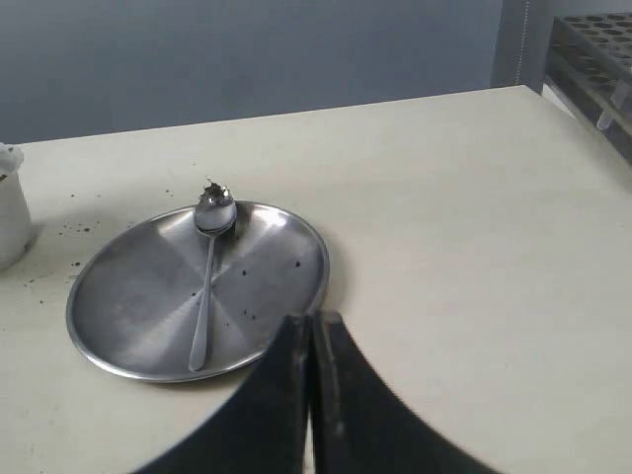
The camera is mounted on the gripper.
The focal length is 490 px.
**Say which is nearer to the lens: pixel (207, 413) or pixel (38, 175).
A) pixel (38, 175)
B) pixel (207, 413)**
B)

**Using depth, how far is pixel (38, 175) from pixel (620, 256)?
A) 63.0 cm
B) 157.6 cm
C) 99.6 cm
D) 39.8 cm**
A)

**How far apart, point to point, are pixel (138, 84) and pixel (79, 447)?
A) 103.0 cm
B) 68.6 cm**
B)

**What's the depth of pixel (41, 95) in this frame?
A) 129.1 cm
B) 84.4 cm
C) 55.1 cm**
B)

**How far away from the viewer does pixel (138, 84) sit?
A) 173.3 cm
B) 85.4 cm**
B)

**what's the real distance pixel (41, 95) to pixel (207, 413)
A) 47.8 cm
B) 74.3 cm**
B)

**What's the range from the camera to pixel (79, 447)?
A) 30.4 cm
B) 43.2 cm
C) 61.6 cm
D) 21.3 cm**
A)

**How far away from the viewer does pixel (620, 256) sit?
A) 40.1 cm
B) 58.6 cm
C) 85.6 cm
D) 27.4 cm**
A)

